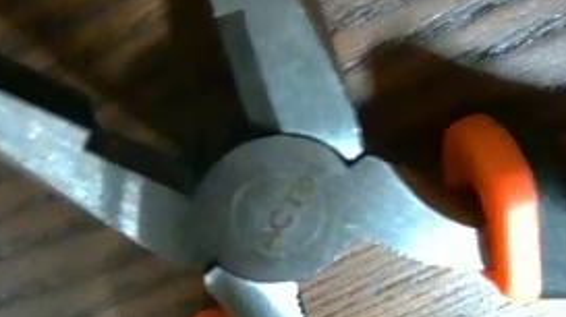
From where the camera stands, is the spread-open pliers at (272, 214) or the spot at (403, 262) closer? the spread-open pliers at (272, 214)
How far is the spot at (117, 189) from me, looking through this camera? 67 millimeters
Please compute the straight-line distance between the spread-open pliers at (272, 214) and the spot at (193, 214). 8 millimeters
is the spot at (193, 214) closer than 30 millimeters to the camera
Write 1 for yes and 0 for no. 0
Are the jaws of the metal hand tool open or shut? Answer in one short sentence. The jaws are open.
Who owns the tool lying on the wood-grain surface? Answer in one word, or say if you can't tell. Unknown
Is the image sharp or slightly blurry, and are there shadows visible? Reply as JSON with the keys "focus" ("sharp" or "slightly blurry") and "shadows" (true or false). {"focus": "slightly blurry", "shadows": true}
